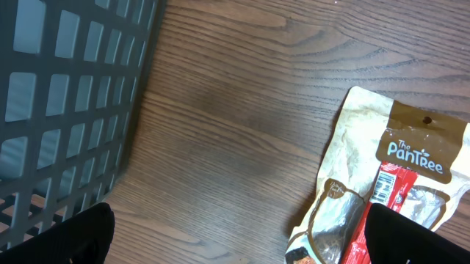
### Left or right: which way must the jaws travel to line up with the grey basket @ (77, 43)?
Left.

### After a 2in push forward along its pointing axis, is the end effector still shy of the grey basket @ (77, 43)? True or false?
True.

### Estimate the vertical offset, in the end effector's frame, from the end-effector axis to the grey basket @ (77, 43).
2.3in up.

